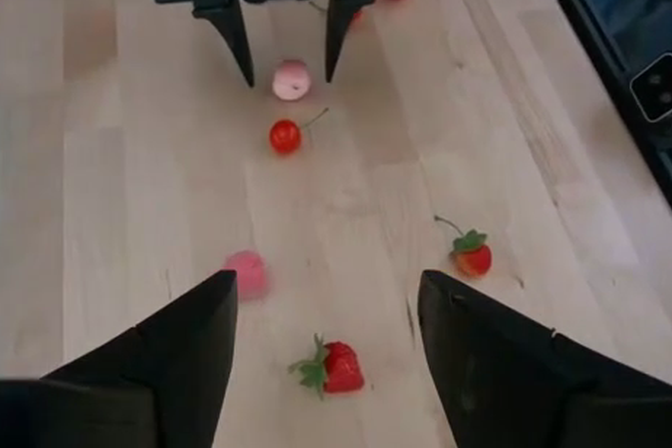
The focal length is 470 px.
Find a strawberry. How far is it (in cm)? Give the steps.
Pixel: (333, 377)
Endpoints: (315, 390), (350, 346)
Size in the image = sqrt((350 - 315)**2 + (390 - 346)**2) = 56 px
Physical size ~ 3.7 cm
Depth = focal length * physical size / size in the image = 470 * 3.7 / 56 = 31.1 cm
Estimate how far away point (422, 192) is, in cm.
37.1
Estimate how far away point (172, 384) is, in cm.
6.6
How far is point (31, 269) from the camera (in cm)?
33.9
